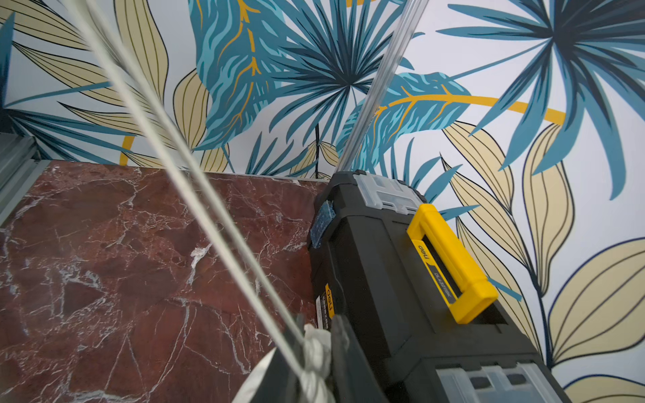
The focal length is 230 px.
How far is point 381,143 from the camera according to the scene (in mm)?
645

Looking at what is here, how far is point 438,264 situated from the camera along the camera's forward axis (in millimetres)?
295

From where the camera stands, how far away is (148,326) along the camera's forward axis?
0.294 meters

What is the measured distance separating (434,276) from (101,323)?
41.6 centimetres

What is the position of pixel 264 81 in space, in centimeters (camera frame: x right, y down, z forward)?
(-12.4, -25.5, 53.3)

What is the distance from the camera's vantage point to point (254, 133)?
1.984 ft

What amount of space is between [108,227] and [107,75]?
0.271m

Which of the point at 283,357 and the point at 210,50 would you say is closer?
the point at 283,357

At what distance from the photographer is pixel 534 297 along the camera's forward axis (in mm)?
358

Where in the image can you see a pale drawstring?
[183,181]

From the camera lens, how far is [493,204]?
40.9 centimetres

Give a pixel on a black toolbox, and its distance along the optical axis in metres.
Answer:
(384, 279), 0.251 metres

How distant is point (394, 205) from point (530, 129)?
251mm

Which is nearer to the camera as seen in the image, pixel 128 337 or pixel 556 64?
pixel 128 337

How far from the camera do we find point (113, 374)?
0.253 meters

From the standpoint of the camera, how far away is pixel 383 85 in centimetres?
62.8

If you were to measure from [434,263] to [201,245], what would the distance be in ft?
1.235

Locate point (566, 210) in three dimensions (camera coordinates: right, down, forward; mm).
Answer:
(366, 17, 331)

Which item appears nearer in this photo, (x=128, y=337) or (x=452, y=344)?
(x=452, y=344)
